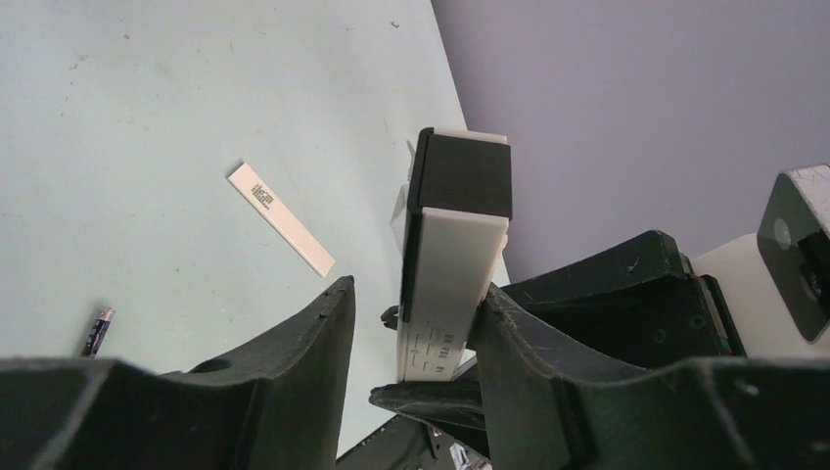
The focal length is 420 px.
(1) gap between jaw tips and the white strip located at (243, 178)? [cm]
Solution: 34.9 centimeters
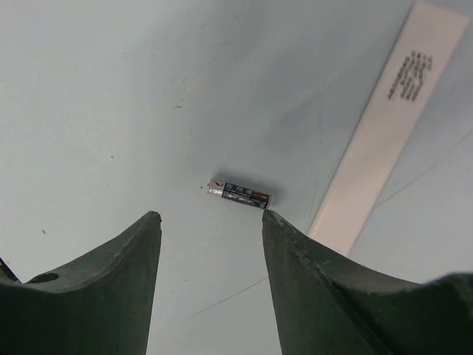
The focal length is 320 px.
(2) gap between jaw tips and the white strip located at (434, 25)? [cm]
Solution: 15.7 centimeters
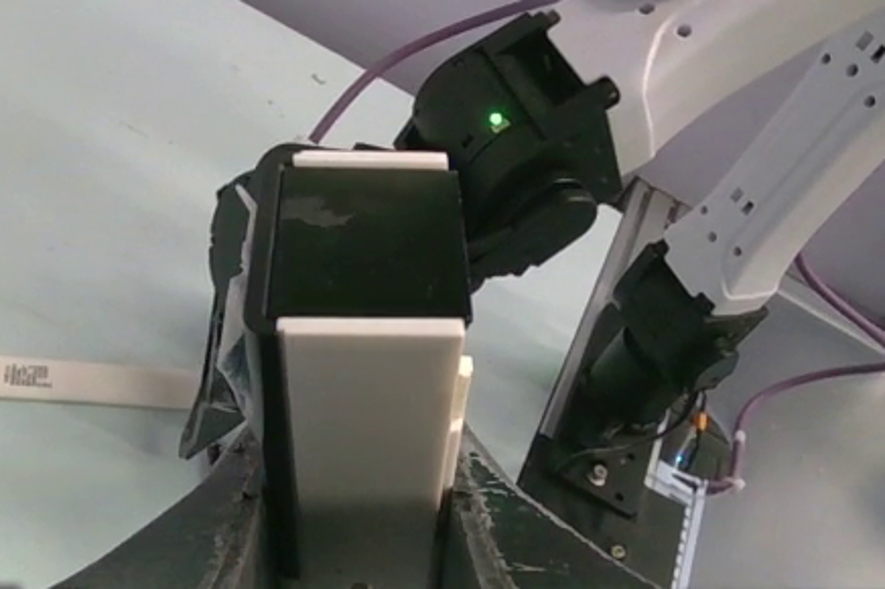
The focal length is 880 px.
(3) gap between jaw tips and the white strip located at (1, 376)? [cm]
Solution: 42.9 centimeters
